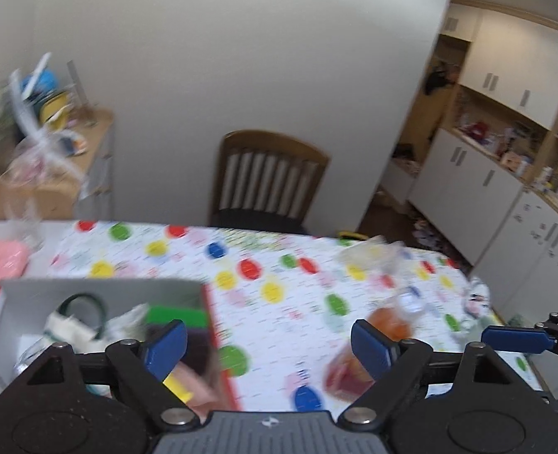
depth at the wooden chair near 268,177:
50.9 in.
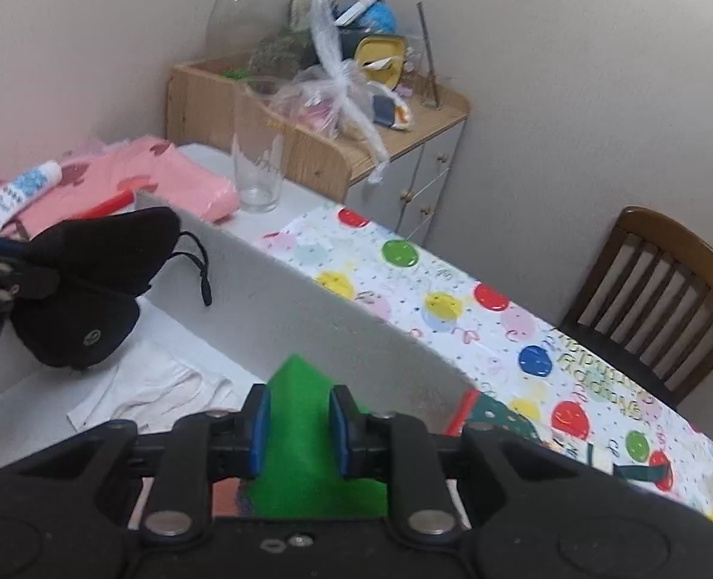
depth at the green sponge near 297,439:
5.1 in.
